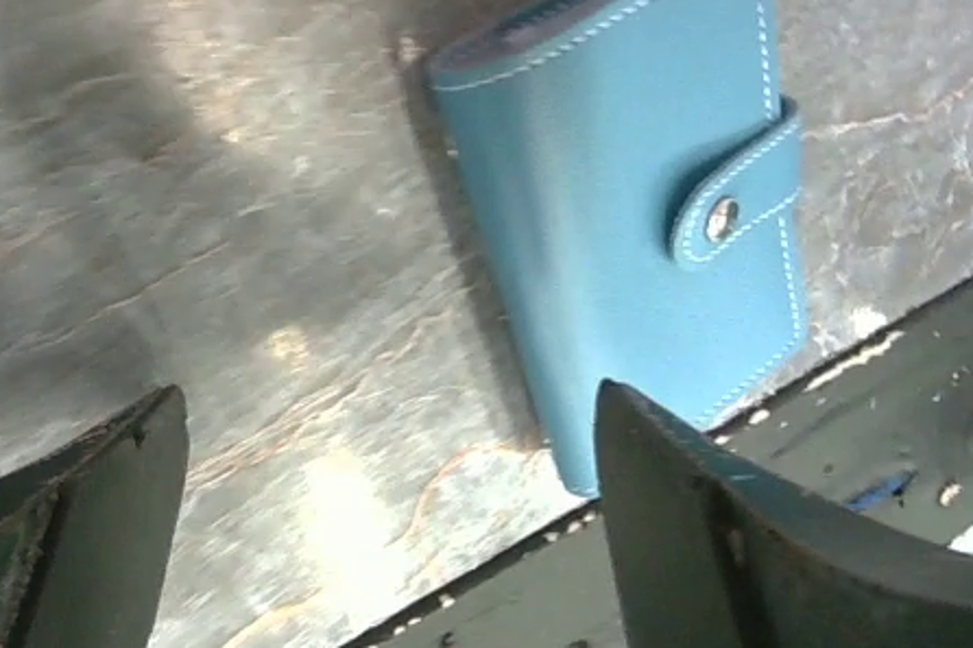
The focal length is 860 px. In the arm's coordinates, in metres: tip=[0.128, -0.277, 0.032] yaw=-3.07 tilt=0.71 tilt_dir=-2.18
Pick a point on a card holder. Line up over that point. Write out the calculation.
Card holder: at (627, 134)
Spot straight below the gripper: (329, 365)
Offset right in the image ≈ 0.050 m
Offset up in the image ≈ 0.045 m
Image right, in the arm's axes = (cos(yaw), sin(yaw)) = (cos(-3.07), sin(-3.07)) = (-0.997, -0.072)
Image up, in the arm's axes = (-sin(yaw), cos(yaw)) = (0.072, -0.997)
Move = offset right × image right + offset up × image up = 0.050 × (-0.997, -0.072) + 0.045 × (0.072, -0.997) = (-0.047, -0.048) m
Goal = tip + move = (0.128, -0.277) + (-0.047, -0.048) = (0.081, -0.325) m
Length of the move = √((-0.047)² + (-0.048)²) = 0.067 m
Lined up already (within 0.02 m)? 0.067 ≥ 0.02, so no
